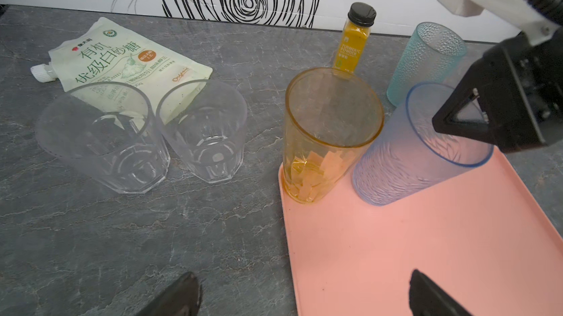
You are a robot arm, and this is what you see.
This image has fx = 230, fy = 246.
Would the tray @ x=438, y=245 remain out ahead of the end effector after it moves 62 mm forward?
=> yes
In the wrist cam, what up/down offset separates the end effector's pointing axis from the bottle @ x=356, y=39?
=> up by 79 mm
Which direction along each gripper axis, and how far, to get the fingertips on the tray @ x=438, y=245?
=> right by 173 mm, down by 140 mm, forward by 146 mm
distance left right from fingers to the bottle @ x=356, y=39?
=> right by 89 mm
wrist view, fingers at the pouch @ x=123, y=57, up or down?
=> up
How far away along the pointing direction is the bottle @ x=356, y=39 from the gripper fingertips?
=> 345 mm
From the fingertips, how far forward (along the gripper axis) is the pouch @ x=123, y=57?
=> 306 mm
